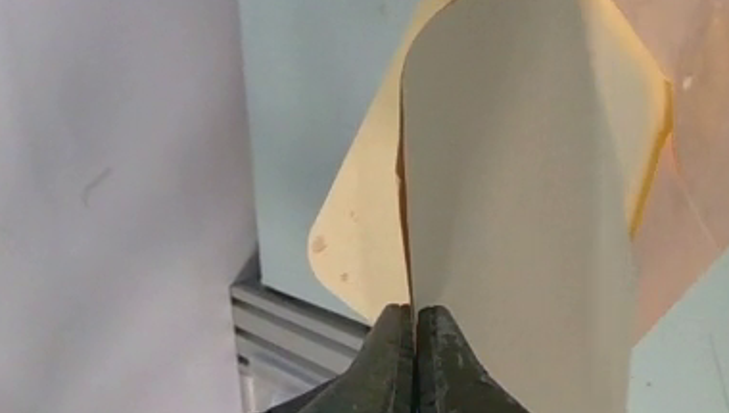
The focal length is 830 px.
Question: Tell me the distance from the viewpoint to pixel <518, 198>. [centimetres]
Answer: It's 18.1 centimetres away.

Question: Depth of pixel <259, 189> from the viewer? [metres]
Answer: That's 0.710 metres.

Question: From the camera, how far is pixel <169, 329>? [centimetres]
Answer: Looks like 74.7 centimetres.

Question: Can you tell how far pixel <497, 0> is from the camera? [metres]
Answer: Estimated at 0.173 metres.

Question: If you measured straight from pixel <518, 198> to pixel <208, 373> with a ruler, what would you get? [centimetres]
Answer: Just about 64.8 centimetres.

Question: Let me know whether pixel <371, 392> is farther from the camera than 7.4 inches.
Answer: no

